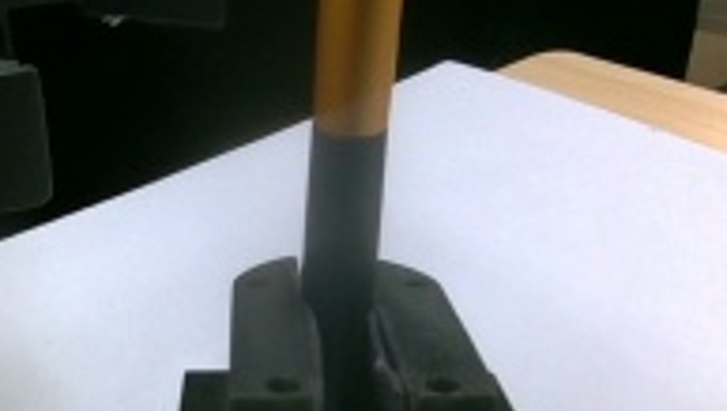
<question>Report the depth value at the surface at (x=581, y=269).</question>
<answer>Approximately 0.396 meters.</answer>
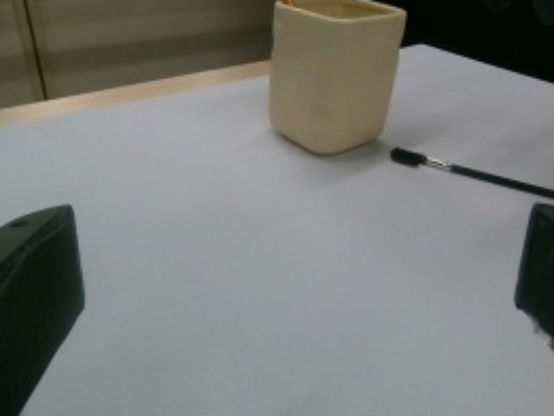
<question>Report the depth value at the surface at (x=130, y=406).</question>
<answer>Approximately 0.189 meters.</answer>
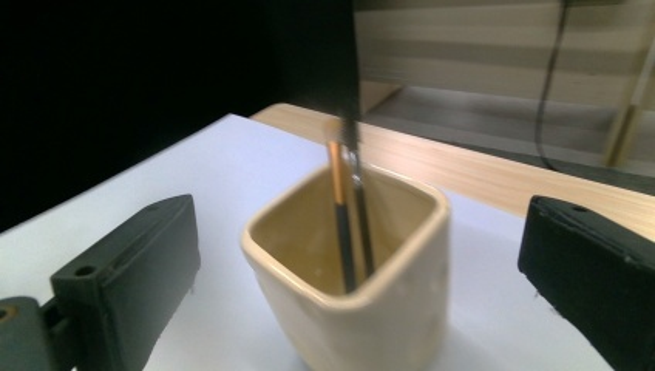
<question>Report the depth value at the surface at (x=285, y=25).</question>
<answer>Approximately 0.980 meters.</answer>
